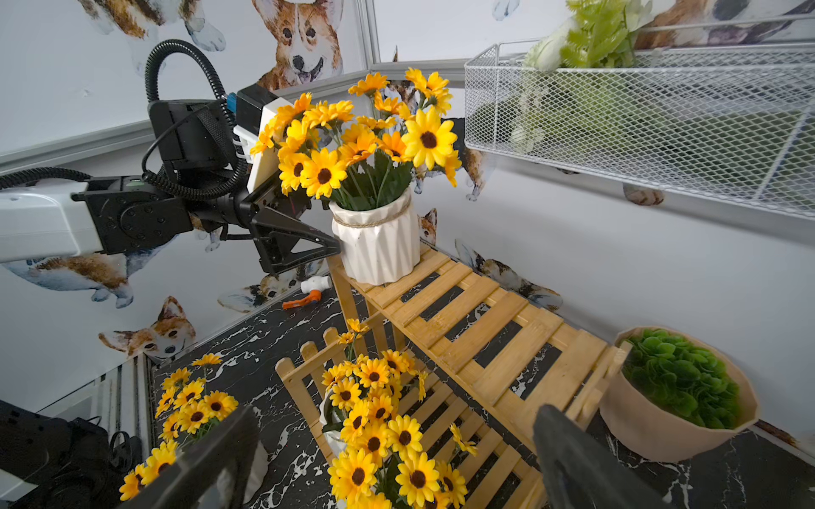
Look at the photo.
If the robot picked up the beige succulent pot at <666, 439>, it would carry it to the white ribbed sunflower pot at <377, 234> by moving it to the left in the frame.
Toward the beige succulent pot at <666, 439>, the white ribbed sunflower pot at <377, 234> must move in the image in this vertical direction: down.
